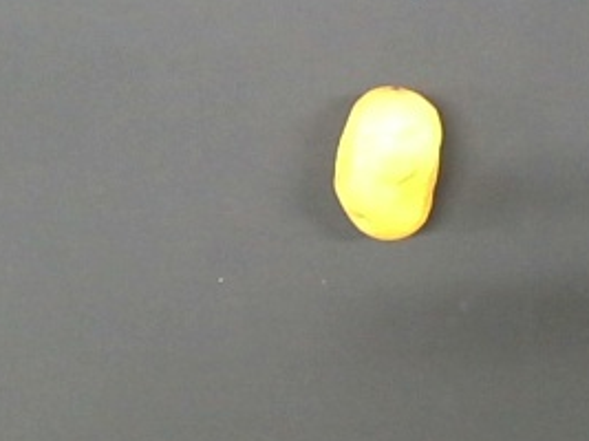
Estimate the potato's real width, not how big it looks in the image. Give it in cm. Use a full sentence.
The potato is approximately 5.9 centimeters in width.
Measure the potato for me, longest side. Give it in cm. Use a full sentence.
The estimated length of the potato is 9.0 centimeters.
